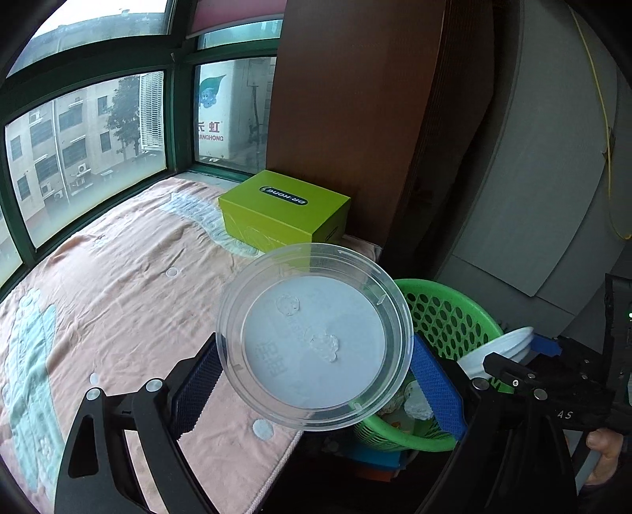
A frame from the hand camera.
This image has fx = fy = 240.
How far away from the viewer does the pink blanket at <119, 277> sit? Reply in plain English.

I'd say 13.4 inches.

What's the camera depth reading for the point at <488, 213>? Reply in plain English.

The point at <488, 213> sits about 20.9 inches away.

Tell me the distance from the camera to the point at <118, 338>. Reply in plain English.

That's 10.3 inches.

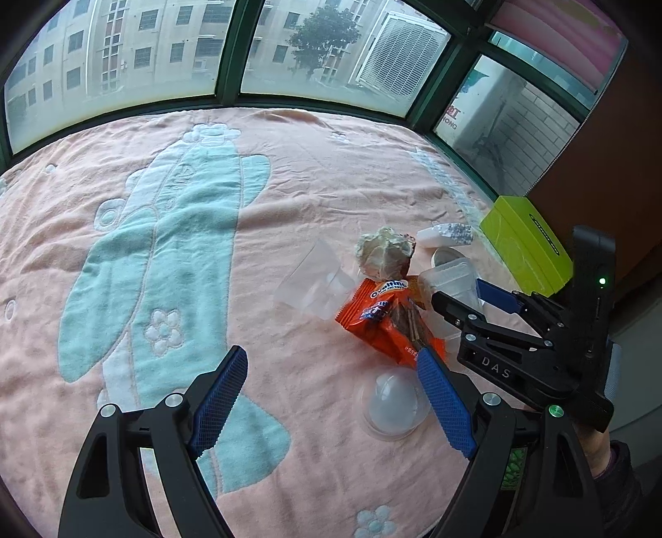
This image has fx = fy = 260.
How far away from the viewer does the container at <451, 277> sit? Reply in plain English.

I'd say 8.3 inches.

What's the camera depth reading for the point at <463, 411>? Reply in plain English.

The point at <463, 411> sits about 2.7 inches away.

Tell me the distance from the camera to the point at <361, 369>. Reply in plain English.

That's 8.2 inches.

